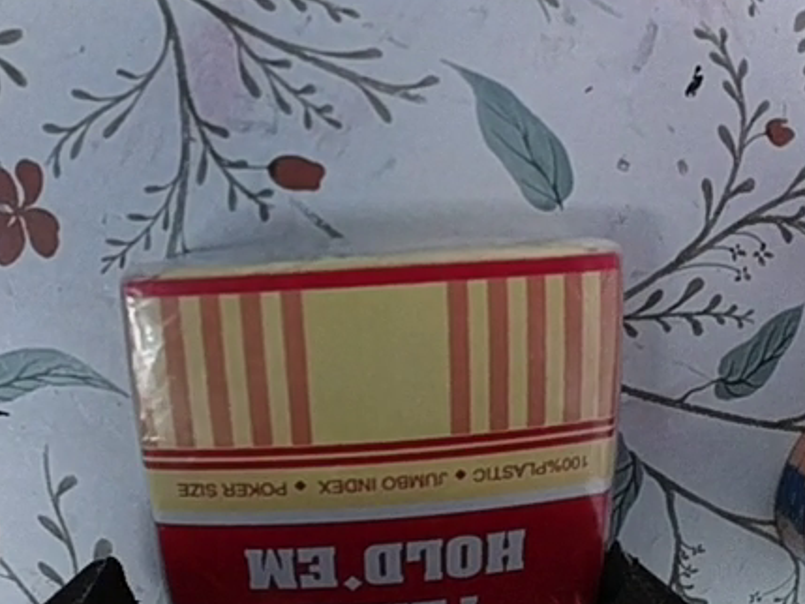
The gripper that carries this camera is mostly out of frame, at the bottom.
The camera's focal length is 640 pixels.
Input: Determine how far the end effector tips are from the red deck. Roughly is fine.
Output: approx. 0.03 m
